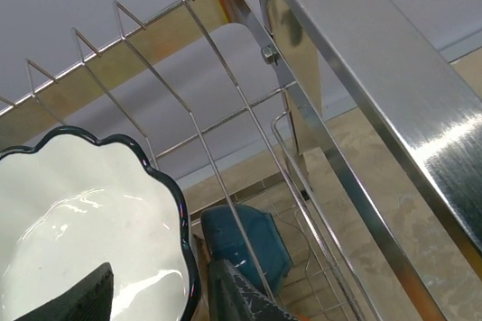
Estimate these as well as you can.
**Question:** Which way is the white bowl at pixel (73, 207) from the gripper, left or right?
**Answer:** left

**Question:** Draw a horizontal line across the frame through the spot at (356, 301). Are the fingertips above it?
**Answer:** yes

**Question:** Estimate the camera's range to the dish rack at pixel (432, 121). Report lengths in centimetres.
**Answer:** 8.9

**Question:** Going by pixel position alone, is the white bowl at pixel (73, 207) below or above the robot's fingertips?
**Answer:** above

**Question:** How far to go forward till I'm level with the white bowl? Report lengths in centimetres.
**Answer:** 3.6

